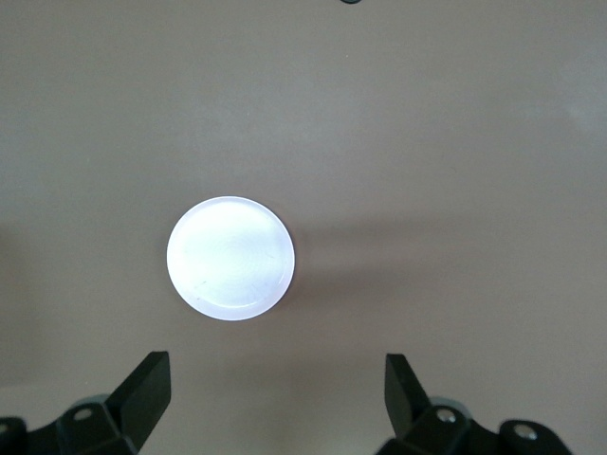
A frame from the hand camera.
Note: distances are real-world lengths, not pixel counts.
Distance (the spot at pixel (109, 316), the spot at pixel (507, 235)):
62.2 centimeters
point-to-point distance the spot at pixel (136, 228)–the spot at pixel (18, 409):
35.9 centimeters
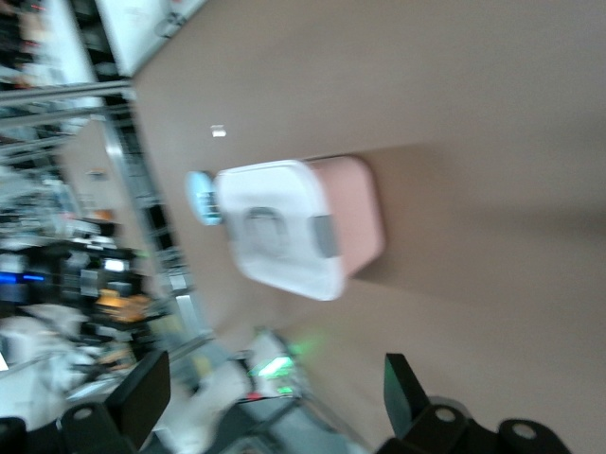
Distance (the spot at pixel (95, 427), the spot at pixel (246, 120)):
85.0 centimeters
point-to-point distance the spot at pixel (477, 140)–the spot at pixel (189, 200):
111.5 centimeters
